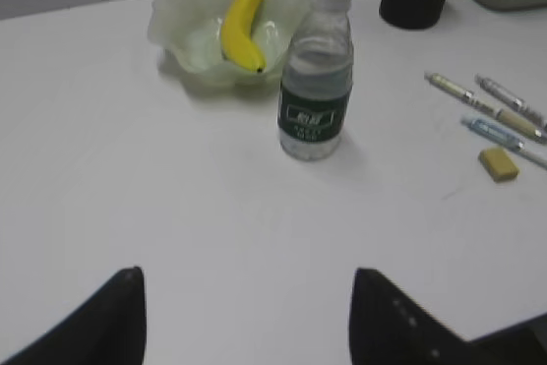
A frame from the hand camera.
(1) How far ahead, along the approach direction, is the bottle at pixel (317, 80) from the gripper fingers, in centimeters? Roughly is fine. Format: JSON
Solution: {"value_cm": 31}
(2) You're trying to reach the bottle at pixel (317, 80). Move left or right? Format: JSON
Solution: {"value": "right"}
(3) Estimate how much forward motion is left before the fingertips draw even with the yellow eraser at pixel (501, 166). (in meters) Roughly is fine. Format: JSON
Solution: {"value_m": 0.33}
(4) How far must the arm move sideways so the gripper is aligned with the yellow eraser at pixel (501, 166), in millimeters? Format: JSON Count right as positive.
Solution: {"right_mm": 245}
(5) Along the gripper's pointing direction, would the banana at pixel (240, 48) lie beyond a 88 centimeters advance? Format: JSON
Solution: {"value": false}
